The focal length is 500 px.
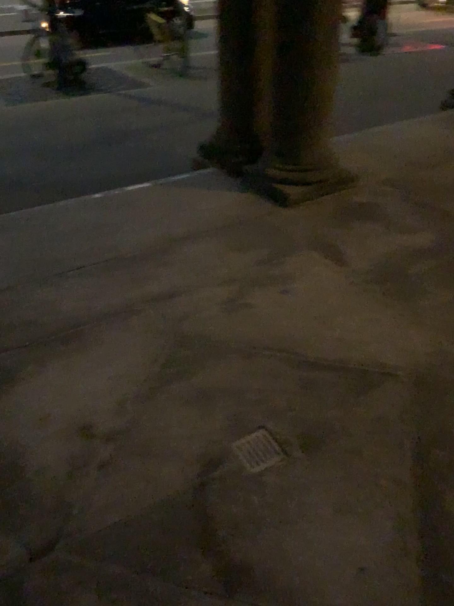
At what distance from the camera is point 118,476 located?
5.36 ft

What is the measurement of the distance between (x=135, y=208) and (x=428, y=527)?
2568 millimetres

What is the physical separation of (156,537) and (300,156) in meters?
2.51

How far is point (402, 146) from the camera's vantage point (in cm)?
421

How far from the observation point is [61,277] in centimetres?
264

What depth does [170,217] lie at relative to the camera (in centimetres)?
320

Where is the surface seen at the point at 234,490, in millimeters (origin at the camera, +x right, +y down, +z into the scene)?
(26, 612, 1585)

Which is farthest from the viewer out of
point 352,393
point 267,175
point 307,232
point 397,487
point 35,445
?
point 267,175

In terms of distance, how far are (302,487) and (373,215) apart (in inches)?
80.1

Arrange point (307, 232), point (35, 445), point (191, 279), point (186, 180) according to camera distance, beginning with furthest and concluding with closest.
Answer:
point (186, 180), point (307, 232), point (191, 279), point (35, 445)

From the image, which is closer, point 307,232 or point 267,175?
point 307,232

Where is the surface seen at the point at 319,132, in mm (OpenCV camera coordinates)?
(600, -1054, 3225)

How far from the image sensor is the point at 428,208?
10.5ft

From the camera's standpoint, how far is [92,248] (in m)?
2.89

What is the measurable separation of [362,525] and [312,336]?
0.87 metres

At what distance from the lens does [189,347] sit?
2150mm

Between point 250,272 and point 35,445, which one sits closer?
point 35,445

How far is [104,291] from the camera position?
8.27ft

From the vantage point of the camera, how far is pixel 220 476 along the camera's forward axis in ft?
5.35

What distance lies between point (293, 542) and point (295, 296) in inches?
48.7

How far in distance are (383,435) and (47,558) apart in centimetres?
113

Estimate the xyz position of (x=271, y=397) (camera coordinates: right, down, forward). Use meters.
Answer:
(0.17, 0.39, 1.91)

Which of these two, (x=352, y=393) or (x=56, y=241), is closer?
(x=352, y=393)
